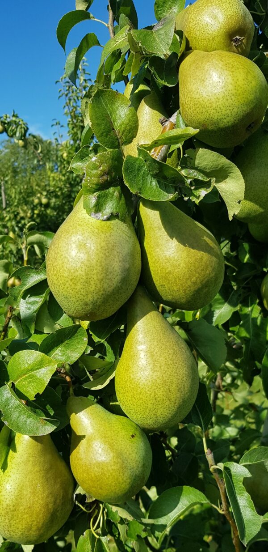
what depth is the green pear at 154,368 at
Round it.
around 54 centimetres
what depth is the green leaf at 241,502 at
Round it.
around 59 centimetres
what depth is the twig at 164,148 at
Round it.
around 56 centimetres
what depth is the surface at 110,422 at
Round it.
around 59 centimetres
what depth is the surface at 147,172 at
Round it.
around 53 centimetres
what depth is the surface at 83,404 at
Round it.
around 60 centimetres
